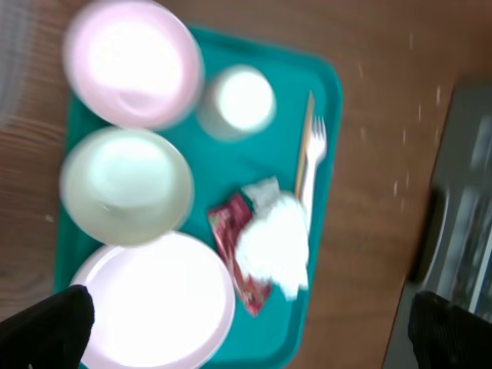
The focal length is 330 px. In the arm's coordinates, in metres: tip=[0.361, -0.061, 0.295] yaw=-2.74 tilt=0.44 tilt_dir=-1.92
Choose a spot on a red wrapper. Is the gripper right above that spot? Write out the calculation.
Red wrapper: at (229, 218)
Spot straight below the gripper: (171, 180)
Offset right in the image ≈ 0.065 m
Offset up in the image ≈ -0.046 m
Image right, in the arm's axes = (cos(yaw), sin(yaw)) = (cos(-2.74), sin(-2.74)) = (-0.920, -0.391)
Image up, in the arm's axes = (-sin(yaw), cos(yaw)) = (0.391, -0.920)
Move = offset right × image right + offset up × image up = 0.065 × (-0.920, -0.391) + (-0.046) × (0.391, -0.920) = (-0.078, 0.017) m
New position = tip + move = (0.361, -0.061) + (-0.078, 0.017) = (0.283, -0.044) m
Distance to move = √((-0.078)² + 0.017²) = 0.080 m
Lined up (within 0.02 m)? 0.080 ≥ 0.02, so no
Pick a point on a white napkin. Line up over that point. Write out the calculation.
White napkin: at (273, 241)
Spot straight below the gripper: (171, 180)
Offset right in the image ≈ 0.113 m
Offset up in the image ≈ -0.072 m
Image right, in the arm's axes = (cos(yaw), sin(yaw)) = (cos(-2.74), sin(-2.74)) = (-0.920, -0.391)
Image up, in the arm's axes = (-sin(yaw), cos(yaw)) = (0.391, -0.920)
Move = offset right × image right + offset up × image up = 0.113 × (-0.920, -0.391) + (-0.072) × (0.391, -0.920) = (-0.132, 0.022) m
New position = tip + move = (0.361, -0.061) + (-0.132, 0.022) = (0.229, -0.039) m
Distance to move = √((-0.132)² + 0.022²) = 0.134 m
Lined up already (within 0.02 m)? 0.134 ≥ 0.02, so no
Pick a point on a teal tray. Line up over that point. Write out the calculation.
Teal tray: at (229, 165)
Spot straight below the gripper: (171, 180)
Offset right in the image ≈ 0.069 m
Offset up in the image ≈ 0.014 m
Image right, in the arm's axes = (cos(yaw), sin(yaw)) = (cos(-2.74), sin(-2.74)) = (-0.920, -0.391)
Image up, in the arm's axes = (-sin(yaw), cos(yaw)) = (0.391, -0.920)
Move = offset right × image right + offset up × image up = 0.069 × (-0.920, -0.391) + 0.014 × (0.391, -0.920) = (-0.058, -0.040) m
New position = tip + move = (0.361, -0.061) + (-0.058, -0.040) = (0.303, -0.101) m
Distance to move = √((-0.058)² + (-0.040)²) = 0.070 m
Lined up already (within 0.02 m)? 0.070 ≥ 0.02, so no
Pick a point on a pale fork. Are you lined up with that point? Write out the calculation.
Pale fork: at (316, 149)
Spot straight below the gripper: (171, 180)
Offset right in the image ≈ 0.178 m
Offset up in the image ≈ 0.035 m
Image right, in the arm's axes = (cos(yaw), sin(yaw)) = (cos(-2.74), sin(-2.74)) = (-0.920, -0.391)
Image up, in the arm's axes = (-sin(yaw), cos(yaw)) = (0.391, -0.920)
Move = offset right × image right + offset up × image up = 0.178 × (-0.920, -0.391) + 0.035 × (0.391, -0.920) = (-0.150, -0.102) m
New position = tip + move = (0.361, -0.061) + (-0.150, -0.102) = (0.211, -0.163) m
Distance to move = √((-0.150)² + (-0.102)²) = 0.181 m
Lined up (within 0.02 m)? 0.181 ≥ 0.02, so no
